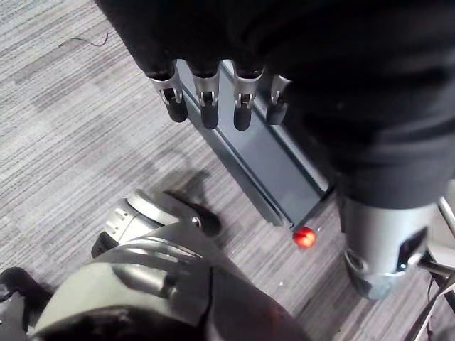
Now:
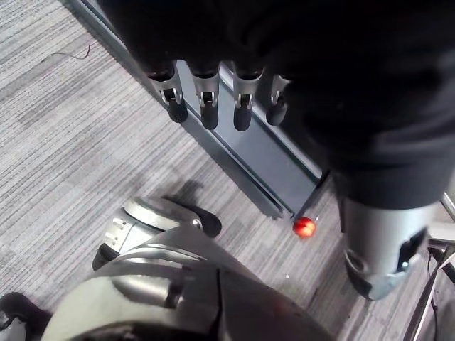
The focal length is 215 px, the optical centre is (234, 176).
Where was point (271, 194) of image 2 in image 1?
[273, 202]
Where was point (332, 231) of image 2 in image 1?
[332, 244]
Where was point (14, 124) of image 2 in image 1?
[29, 106]
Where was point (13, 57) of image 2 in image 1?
[32, 40]
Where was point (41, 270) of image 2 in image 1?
[43, 249]
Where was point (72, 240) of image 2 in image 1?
[75, 224]
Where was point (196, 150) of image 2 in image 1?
[203, 148]
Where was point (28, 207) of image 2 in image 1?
[36, 188]
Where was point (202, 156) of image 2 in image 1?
[209, 155]
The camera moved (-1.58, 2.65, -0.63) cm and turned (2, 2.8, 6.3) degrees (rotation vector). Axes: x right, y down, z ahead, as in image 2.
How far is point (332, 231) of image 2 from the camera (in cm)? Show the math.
In image 1: (332, 244)
Lens distortion: small
Without the rotation = (332, 244) rotated by (-2, -2.8, -6.3) degrees = (328, 240)
Parallax in y = 240 - 231 = 9 px, too small to triangulate
Depth by eye ≈ 71.6 cm
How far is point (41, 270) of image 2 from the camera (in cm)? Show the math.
In image 1: (43, 249)
Lens distortion: small
Without the rotation = (43, 249) rotated by (-2, -2.8, -6.3) degrees = (31, 284)
Parallax in y = 284 - 270 = 14 px
Pixels from centre = 284 - 176 = 108 px
Depth = (focal length · move down - pixels from centre · move ahead) / parallax = (215 · 2.65 - 108 · (-0.63)) / 14 = (569.75 - (-68.04)) / 14 = 637.79 / 14 = 45.6 cm
